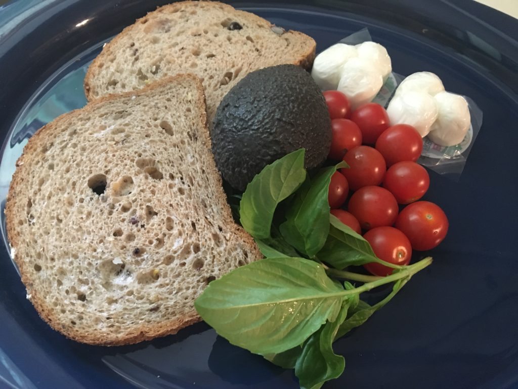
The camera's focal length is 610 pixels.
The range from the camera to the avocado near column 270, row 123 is twenty-seven centimetres.
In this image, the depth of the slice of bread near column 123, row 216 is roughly twenty-seven centimetres.
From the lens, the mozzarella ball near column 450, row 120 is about thirty-one centimetres away.
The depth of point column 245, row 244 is twenty-seven centimetres.
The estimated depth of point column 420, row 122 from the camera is thirty centimetres.
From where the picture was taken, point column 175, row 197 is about twenty-eight centimetres away.
